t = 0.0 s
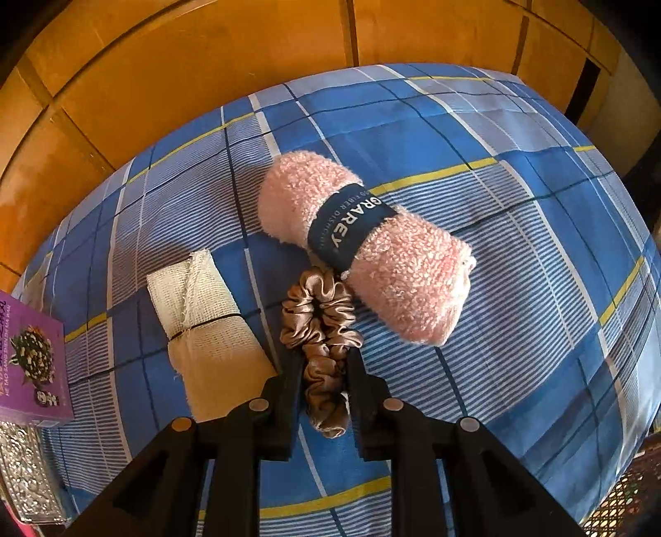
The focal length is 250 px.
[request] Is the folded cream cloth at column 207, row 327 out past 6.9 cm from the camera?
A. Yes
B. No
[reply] A
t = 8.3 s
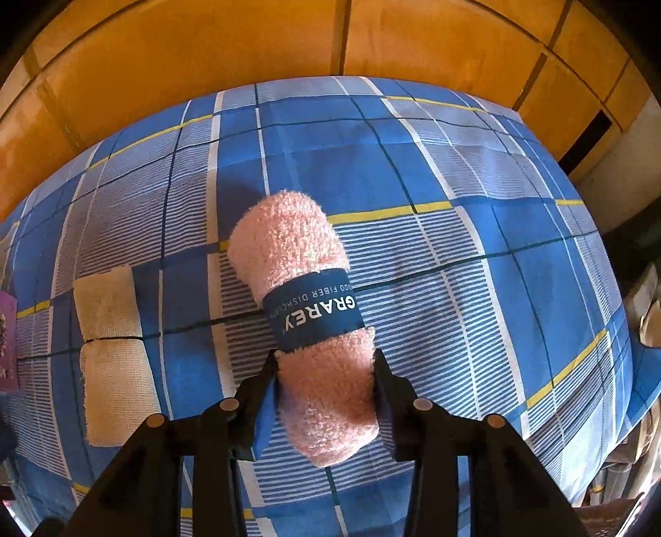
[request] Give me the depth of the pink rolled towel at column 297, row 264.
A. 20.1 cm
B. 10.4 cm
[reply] B
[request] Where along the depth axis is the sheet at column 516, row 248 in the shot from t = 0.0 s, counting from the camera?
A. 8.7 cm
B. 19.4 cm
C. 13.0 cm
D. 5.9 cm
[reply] C
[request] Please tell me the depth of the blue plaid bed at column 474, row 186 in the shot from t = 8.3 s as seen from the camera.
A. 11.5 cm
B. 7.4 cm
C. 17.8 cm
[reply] C
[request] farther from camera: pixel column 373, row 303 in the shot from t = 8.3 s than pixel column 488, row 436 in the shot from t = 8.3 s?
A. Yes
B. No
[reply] A
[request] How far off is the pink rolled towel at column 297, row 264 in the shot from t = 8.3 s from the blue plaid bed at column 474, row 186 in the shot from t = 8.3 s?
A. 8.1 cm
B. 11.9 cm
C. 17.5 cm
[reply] C
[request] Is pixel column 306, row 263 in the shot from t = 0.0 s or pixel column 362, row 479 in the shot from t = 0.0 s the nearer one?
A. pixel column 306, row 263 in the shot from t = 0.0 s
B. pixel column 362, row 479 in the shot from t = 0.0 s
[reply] B
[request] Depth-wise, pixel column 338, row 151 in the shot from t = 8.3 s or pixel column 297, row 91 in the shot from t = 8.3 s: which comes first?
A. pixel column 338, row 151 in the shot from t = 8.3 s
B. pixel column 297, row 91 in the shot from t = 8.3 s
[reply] A
